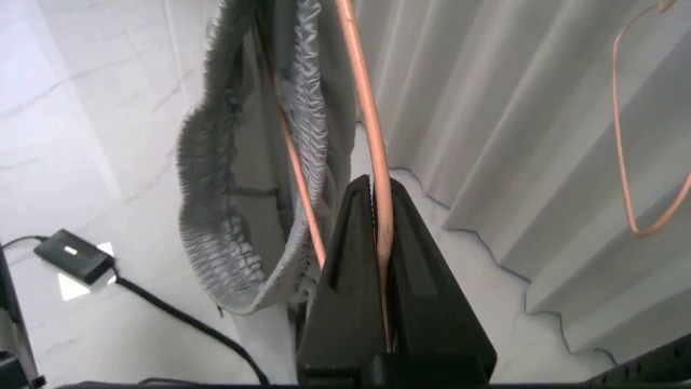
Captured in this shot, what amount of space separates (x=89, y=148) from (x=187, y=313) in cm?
86.0

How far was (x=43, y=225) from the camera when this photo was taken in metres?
1.140

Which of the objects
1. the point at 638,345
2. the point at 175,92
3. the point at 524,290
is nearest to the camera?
the point at 638,345

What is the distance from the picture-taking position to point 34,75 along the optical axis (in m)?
1.625

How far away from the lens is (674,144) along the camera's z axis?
79.6 centimetres

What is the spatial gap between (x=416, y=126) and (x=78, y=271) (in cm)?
128.5

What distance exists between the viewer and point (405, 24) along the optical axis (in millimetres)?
1313

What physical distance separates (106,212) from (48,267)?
0.240 m

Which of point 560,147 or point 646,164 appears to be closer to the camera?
point 646,164

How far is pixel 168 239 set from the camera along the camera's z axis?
119.8cm

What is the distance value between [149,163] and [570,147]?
1.504m

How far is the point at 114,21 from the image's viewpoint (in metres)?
2.131

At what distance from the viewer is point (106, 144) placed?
1430 millimetres

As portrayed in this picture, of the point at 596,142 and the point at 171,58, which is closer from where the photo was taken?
the point at 596,142

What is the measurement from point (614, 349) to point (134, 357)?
1427mm

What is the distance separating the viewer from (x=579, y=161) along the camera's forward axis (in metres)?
0.970

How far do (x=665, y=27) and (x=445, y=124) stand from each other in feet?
2.250

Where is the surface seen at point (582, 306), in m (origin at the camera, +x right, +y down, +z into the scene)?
(0.758, 0.357, 1.084)

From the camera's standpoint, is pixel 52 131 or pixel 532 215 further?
pixel 52 131

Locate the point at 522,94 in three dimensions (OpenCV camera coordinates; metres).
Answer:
(0.537, -0.296, 1.034)

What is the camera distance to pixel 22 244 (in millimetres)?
1082

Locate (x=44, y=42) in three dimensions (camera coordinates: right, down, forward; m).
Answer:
(-1.576, -0.797, 1.822)

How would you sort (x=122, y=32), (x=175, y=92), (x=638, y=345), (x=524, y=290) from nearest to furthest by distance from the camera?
1. (x=638, y=345)
2. (x=524, y=290)
3. (x=175, y=92)
4. (x=122, y=32)
